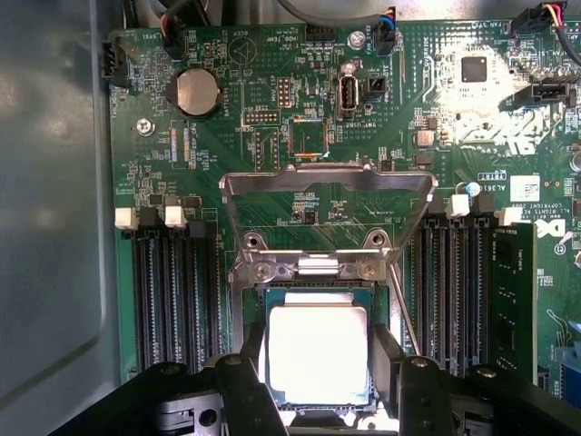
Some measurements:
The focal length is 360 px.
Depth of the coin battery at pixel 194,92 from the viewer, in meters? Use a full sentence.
From where the picture was taken, the coin battery at pixel 194,92 is about 0.154 meters away.
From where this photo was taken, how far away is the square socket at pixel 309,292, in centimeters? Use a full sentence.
The square socket at pixel 309,292 appears at a camera distance of 15.5 centimeters.
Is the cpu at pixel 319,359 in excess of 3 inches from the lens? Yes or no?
yes
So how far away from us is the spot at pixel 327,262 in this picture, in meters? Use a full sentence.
The spot at pixel 327,262 has a depth from the camera of 0.155 meters.
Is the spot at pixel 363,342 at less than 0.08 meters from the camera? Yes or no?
no
